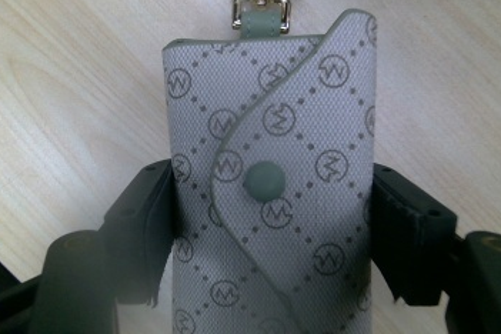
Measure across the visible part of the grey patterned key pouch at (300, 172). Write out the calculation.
Physical size ≈ 5.2 cm
Opposite edges: (175, 174), (372, 171)
Size in the image = sqrt((372 - 175)^2 + (174 - 171)^2) = 197 px
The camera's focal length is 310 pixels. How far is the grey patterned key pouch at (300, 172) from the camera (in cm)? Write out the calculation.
Distance from the camera = focal length * physical size / size in the image = 310 * 5.2 / 197 = 8.2 cm
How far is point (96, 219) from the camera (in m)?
0.130
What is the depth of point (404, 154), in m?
0.113
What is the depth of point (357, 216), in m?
0.078
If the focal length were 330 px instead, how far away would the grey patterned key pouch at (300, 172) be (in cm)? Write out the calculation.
Distance from the camera = focal length * physical size / size in the image = 330 * 5.2 / 197 = 8.7 cm
